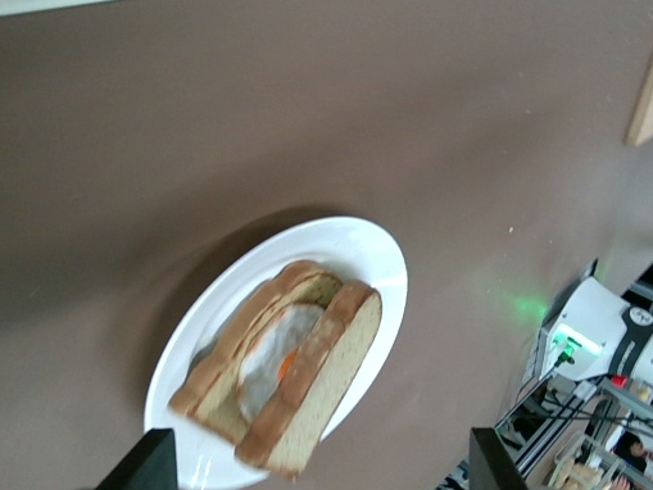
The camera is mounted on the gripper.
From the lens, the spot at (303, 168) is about thirty-three centimetres away.
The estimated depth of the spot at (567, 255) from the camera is seventy-eight centimetres.
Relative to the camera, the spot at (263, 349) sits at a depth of thirty-three centimetres.
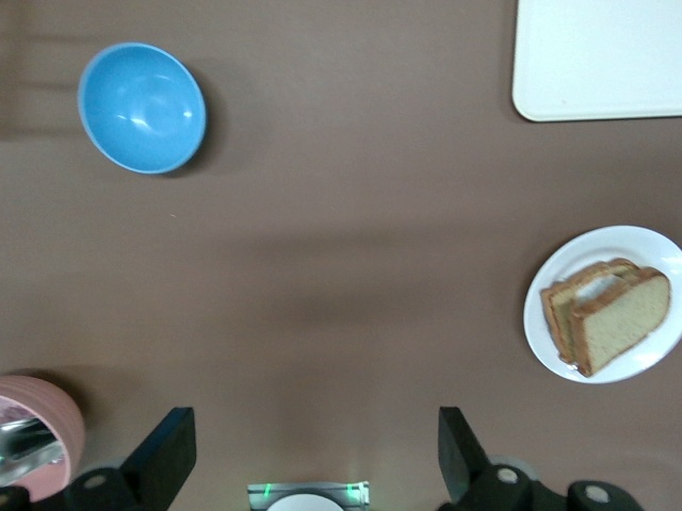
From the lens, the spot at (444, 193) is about fifty-three centimetres away.
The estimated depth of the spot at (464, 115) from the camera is fifty centimetres.
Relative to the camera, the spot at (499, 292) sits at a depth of fifty-seven centimetres.
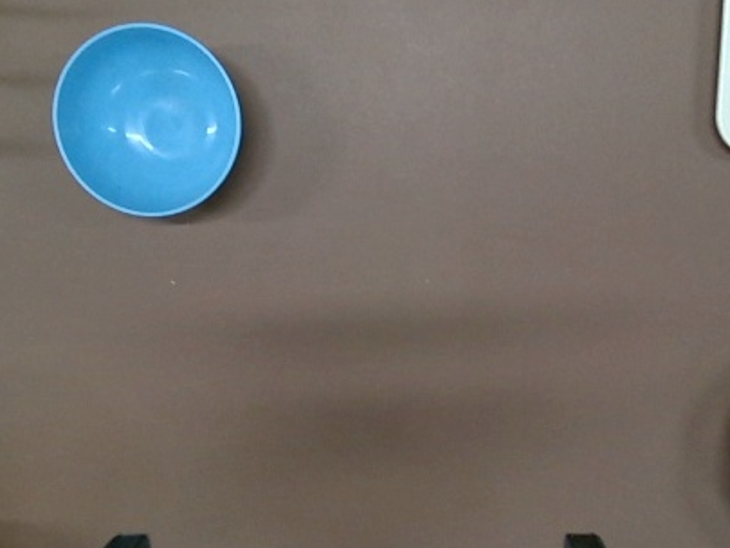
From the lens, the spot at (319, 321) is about fifty-eight centimetres away.
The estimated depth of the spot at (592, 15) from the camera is fifty-three centimetres.
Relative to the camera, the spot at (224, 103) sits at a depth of fifty-three centimetres.
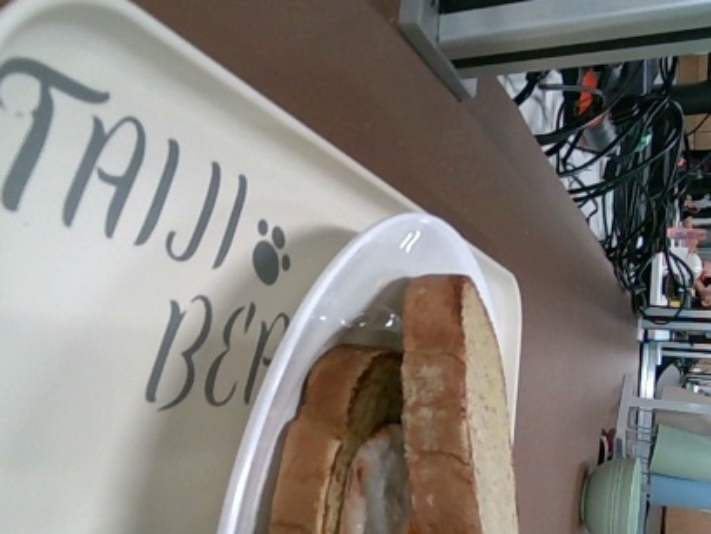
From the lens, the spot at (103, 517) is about sixteen centimetres away.
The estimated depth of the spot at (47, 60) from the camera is fifteen centimetres.
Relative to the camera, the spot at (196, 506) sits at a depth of eighteen centimetres.
